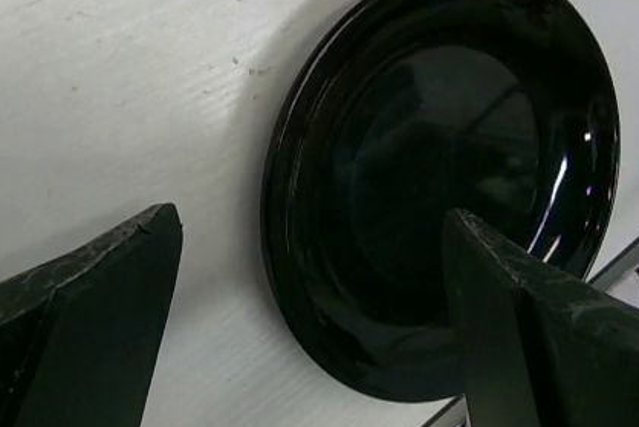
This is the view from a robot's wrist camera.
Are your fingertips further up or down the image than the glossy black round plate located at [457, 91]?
down
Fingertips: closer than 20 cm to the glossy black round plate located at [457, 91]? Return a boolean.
true
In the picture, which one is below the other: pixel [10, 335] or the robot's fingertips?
pixel [10, 335]
